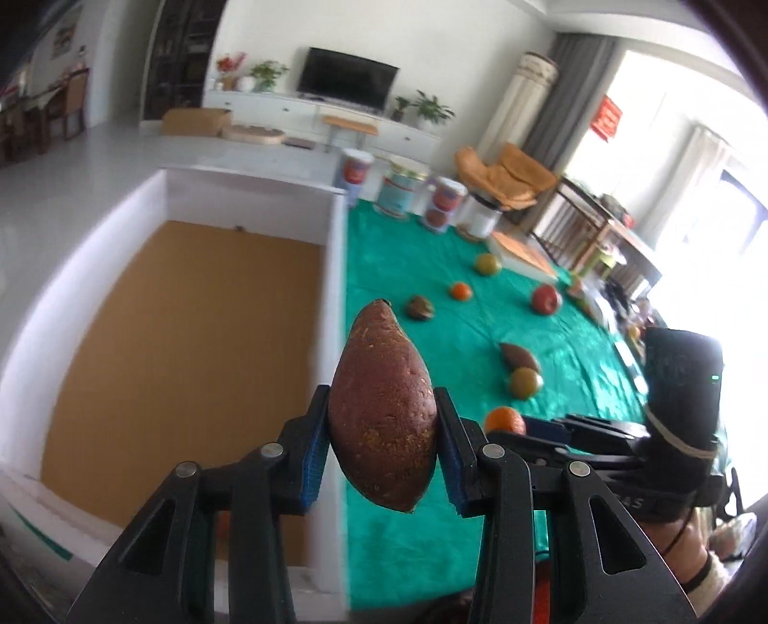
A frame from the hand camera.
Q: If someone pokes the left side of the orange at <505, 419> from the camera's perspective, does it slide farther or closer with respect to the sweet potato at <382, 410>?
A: farther
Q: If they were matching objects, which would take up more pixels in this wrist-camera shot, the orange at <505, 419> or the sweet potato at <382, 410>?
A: the sweet potato
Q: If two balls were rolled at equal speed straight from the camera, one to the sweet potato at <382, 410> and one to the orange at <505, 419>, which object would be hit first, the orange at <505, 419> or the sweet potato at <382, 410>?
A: the sweet potato
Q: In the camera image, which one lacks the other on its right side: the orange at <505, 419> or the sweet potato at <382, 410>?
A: the orange
